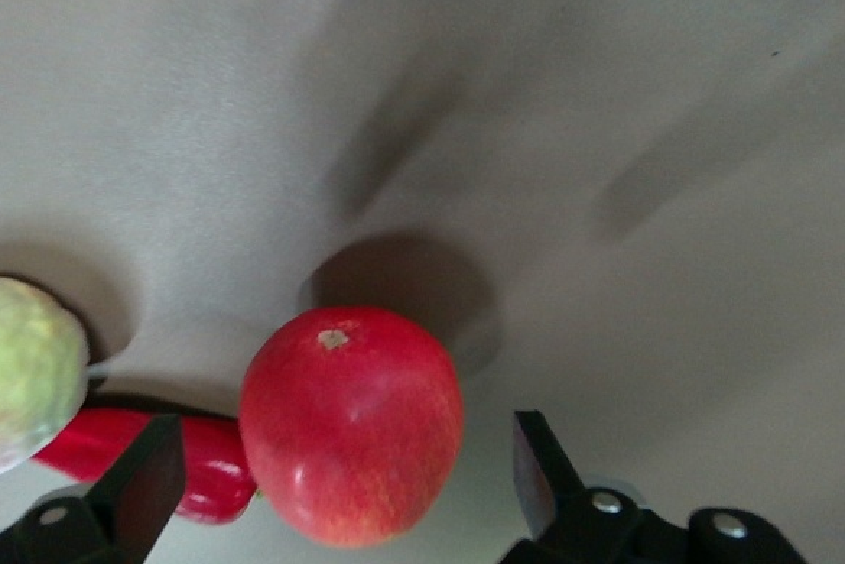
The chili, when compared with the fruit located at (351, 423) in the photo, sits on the left.
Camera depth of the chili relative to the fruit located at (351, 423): farther.
